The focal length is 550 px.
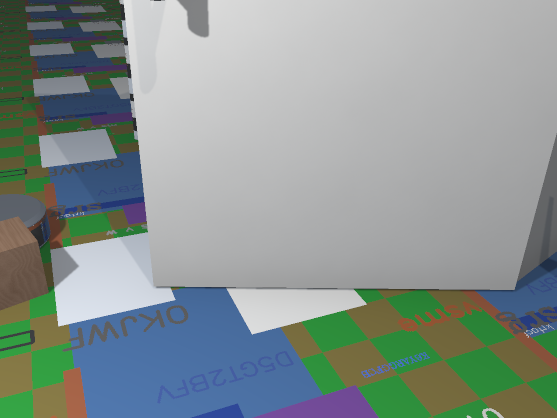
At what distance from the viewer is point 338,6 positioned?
0.378 m

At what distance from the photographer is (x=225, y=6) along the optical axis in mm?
377

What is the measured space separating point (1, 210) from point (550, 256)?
54.0 centimetres

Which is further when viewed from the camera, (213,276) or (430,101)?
(213,276)

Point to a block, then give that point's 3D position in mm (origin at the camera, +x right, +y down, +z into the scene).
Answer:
(2,265), at (-222, 45, 444)

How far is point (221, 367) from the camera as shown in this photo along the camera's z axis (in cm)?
40.5

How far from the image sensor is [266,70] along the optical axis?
39.8 cm

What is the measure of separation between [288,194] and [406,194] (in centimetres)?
9.5

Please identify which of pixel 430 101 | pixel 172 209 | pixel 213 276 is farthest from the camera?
pixel 213 276

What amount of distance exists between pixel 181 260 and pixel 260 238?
0.071 meters

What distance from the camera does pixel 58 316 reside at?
452 millimetres

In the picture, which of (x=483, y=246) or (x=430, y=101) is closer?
(x=430, y=101)

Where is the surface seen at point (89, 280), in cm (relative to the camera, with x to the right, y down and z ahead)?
(-17.0, 6.4, 49.7)

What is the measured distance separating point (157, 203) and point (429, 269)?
9.39 inches

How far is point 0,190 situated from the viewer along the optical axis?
2.142 feet

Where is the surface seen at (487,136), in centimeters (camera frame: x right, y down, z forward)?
(16.0, -5.6, 42.4)

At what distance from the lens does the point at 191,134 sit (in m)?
0.420

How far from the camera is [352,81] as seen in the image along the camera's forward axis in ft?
1.321
